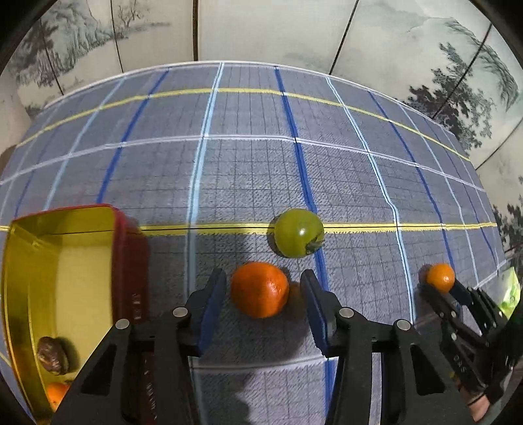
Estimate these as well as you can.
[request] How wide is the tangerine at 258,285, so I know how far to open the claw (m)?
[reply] 0.037 metres
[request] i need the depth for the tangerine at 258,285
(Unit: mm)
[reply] 116 millimetres
